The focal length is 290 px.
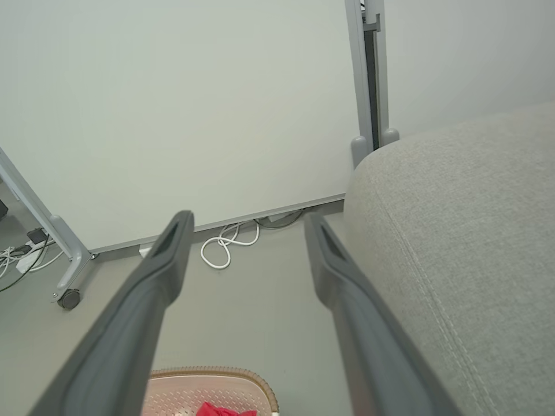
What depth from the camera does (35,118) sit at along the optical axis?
670mm

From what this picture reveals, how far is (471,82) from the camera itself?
2.210ft

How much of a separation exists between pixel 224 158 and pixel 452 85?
578mm

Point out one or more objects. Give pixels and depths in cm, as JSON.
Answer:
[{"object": "seat", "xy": [491, 231], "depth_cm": 25.1}, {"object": "basket", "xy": [207, 383], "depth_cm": 43.3}]

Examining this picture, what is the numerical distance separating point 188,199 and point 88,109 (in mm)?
350

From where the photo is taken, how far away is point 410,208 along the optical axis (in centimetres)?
32.1

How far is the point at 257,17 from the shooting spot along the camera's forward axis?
1.910 ft

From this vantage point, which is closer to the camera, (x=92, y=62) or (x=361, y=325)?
(x=361, y=325)

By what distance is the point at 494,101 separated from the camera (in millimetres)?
702

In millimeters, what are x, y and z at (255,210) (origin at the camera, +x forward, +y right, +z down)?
(863, -69, 6)

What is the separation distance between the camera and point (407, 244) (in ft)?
0.957

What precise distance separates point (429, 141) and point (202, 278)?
0.659 m

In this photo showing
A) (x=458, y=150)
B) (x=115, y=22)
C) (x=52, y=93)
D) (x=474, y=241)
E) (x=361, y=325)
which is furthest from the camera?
(x=52, y=93)

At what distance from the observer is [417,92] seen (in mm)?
684

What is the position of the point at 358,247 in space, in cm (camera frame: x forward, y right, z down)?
(39.8, 11.0, 5.3)

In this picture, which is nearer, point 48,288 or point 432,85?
point 432,85

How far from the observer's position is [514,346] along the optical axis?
0.185m

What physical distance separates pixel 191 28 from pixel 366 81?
16.18 inches
